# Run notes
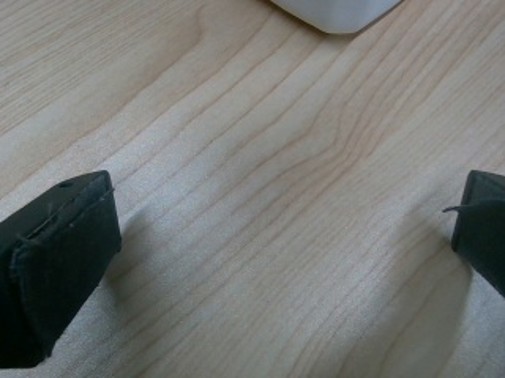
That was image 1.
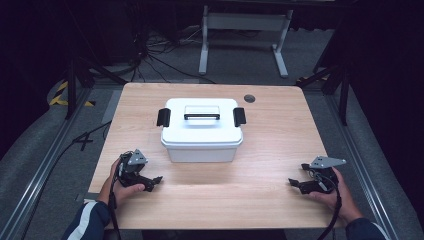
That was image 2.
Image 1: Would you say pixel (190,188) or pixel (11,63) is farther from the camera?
Pixel (11,63)
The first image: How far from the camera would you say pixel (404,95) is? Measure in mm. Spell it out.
One hundred twenty-three millimetres
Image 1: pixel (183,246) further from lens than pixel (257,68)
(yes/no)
No
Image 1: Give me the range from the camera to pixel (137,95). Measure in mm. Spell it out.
One hundred twenty-five millimetres
